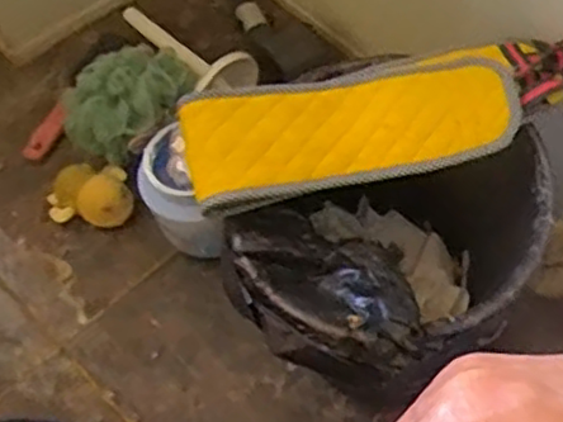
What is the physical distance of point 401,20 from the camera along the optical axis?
0.852m

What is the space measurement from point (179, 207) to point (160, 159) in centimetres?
5.4

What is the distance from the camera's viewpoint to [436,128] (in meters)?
0.592

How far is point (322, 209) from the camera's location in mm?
760

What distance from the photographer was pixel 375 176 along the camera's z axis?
1.911 ft

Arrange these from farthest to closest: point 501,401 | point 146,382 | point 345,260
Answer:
point 146,382
point 345,260
point 501,401

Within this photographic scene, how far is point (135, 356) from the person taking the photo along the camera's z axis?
2.676 feet

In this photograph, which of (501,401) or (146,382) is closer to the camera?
(501,401)

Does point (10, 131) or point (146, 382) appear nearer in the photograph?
point (146, 382)

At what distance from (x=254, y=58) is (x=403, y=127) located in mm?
337

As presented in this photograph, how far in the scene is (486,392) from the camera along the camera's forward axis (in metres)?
0.176

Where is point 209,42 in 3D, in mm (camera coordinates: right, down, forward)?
(-86, -217, 1052)

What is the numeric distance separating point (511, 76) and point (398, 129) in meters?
0.098

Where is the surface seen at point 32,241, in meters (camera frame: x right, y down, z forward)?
(-0.247, 0.030, 0.886)

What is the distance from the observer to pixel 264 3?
41.40 inches

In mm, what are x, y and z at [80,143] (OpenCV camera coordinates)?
(-206, -73, 905)

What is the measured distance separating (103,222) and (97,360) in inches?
5.55

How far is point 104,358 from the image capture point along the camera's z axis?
820 mm

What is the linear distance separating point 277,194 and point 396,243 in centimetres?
21.8

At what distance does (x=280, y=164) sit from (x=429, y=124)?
4.60 inches

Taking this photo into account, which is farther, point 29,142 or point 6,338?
point 29,142

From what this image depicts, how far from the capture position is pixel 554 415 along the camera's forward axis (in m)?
0.168

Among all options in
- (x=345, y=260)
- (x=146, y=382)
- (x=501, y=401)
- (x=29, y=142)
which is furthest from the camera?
(x=29, y=142)
